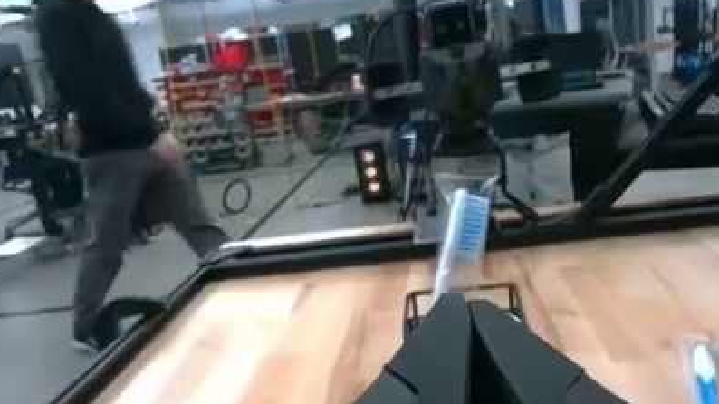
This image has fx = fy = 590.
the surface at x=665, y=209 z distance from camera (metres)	0.8
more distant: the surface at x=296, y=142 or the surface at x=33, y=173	surface at x=296, y=142
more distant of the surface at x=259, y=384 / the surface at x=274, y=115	surface at x=274, y=115
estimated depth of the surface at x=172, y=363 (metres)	0.6
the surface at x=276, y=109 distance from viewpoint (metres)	4.2
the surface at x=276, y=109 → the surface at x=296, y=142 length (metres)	0.3
